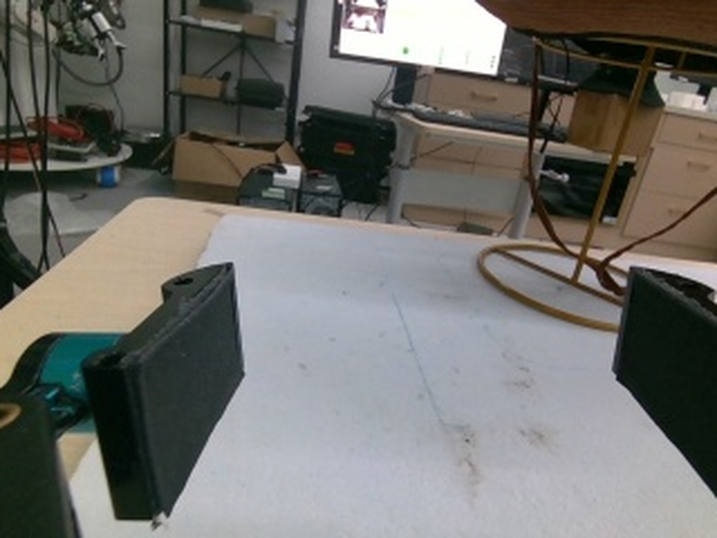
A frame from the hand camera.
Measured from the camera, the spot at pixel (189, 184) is 261cm away.
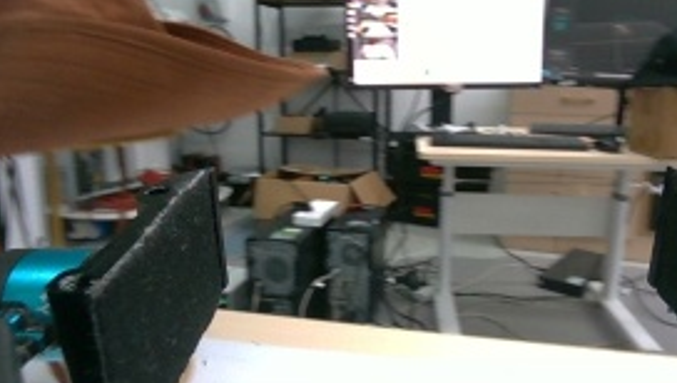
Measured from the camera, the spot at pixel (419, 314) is 192cm away.
